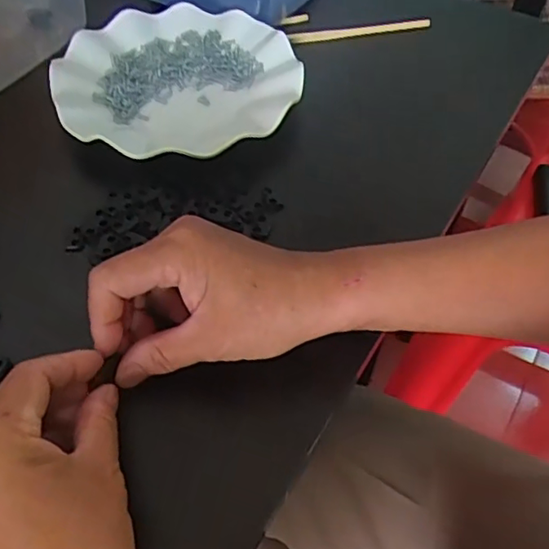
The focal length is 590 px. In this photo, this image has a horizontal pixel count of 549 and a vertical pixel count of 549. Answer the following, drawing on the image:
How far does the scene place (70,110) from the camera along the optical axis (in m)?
0.42

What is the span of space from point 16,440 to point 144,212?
0.19m

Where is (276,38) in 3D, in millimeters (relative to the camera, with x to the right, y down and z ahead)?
(1, -193, 484)

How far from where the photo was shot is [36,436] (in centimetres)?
22.8

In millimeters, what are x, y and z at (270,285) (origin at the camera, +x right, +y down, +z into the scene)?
(-2, 5, 282)

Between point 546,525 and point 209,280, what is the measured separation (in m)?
0.28

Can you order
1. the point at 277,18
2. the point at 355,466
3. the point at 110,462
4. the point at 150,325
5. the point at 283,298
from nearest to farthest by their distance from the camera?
1. the point at 110,462
2. the point at 283,298
3. the point at 150,325
4. the point at 355,466
5. the point at 277,18

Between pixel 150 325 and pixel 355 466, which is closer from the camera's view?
pixel 150 325

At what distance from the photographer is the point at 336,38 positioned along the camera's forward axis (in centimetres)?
53.0

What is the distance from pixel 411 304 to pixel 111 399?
15.6 centimetres

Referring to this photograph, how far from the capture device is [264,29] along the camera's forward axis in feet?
1.62

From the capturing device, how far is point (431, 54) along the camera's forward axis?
1.883ft

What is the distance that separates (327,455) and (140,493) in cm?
16.0

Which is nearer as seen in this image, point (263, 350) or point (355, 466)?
point (263, 350)

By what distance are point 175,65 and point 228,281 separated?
0.27 metres

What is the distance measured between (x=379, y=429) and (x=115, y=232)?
230 mm

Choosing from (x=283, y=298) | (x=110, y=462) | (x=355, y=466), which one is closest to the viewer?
(x=110, y=462)

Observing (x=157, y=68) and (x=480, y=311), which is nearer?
(x=480, y=311)

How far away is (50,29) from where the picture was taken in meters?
0.53

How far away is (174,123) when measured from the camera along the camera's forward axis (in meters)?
0.45

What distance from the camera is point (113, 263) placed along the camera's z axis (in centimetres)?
27.9

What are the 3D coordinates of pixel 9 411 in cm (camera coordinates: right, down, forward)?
(-10.2, 5.3, 22.7)

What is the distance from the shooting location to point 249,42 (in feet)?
1.61
